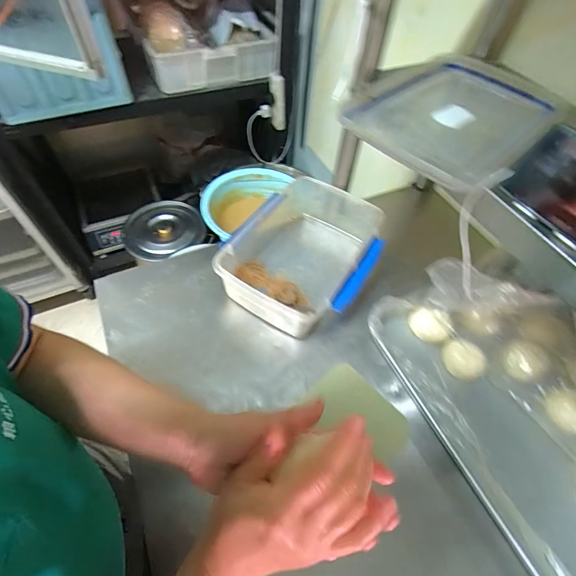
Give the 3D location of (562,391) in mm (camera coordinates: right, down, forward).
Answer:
(420, 157, 513)

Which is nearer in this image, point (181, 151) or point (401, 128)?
point (401, 128)

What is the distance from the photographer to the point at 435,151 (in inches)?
16.83

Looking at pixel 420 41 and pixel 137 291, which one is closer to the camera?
pixel 137 291

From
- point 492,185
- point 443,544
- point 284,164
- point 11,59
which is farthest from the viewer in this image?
point 284,164

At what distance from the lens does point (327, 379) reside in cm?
54.2

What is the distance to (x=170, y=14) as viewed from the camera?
3.874 feet

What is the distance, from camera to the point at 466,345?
0.551 m

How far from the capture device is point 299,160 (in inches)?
56.95

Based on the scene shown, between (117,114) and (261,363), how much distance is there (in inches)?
40.90

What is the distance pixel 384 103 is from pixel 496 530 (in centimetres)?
59.9

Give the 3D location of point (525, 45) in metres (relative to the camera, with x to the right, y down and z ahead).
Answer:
(0.401, -0.411, 0.562)

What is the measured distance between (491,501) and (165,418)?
460 millimetres

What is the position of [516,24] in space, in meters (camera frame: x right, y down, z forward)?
(0.367, -0.424, 0.534)

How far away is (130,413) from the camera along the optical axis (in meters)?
0.295

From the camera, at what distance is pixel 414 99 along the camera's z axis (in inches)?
19.03

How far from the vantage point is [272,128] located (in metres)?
1.351

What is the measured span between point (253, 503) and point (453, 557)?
38.0 cm

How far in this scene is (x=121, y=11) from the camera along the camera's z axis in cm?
147.0

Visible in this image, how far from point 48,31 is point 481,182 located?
88.2cm

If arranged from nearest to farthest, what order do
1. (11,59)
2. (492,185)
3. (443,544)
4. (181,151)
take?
(492,185)
(443,544)
(11,59)
(181,151)

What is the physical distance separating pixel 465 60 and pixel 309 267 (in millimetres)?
450
